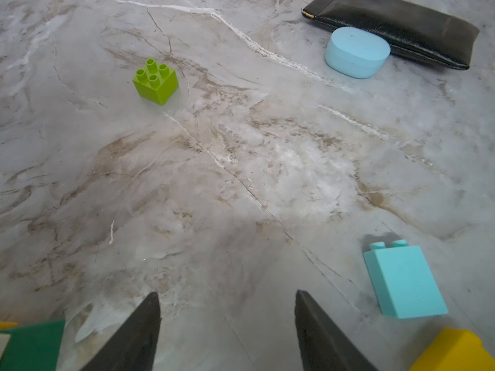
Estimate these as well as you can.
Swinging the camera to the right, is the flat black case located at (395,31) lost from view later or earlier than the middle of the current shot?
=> Later.
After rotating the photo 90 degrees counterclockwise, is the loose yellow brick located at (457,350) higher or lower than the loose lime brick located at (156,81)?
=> Higher.
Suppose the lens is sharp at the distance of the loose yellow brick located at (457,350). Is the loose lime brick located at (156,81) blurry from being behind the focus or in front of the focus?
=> Behind the focus.
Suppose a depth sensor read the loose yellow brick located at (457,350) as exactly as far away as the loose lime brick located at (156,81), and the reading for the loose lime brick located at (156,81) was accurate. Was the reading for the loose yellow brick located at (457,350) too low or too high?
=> Too high.
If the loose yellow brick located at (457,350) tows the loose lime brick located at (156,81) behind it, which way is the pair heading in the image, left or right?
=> Right.
